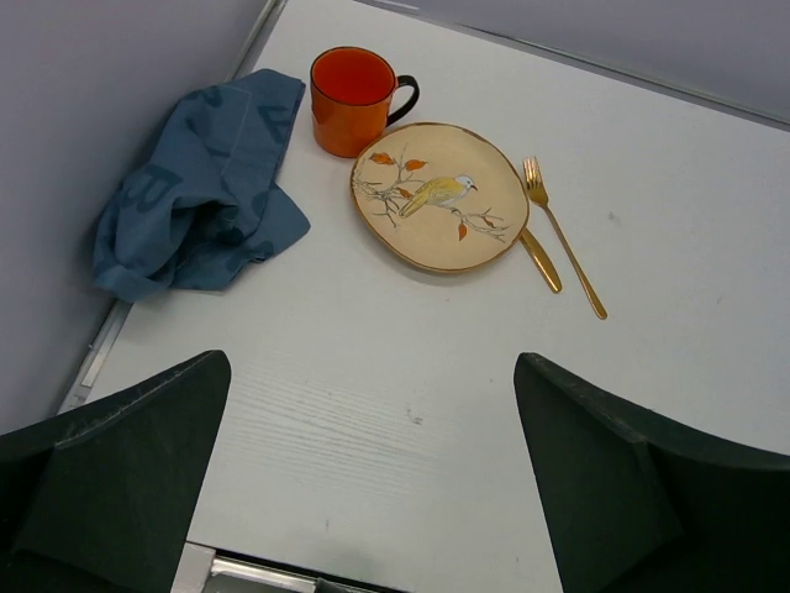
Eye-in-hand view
From the camera's view, the round bird-painted plate at (437, 192) is located, with respect to the hand, on the right.
Relative to the blue cloth at (185, 234), the round bird-painted plate at (437, 192) is on the right in the image.
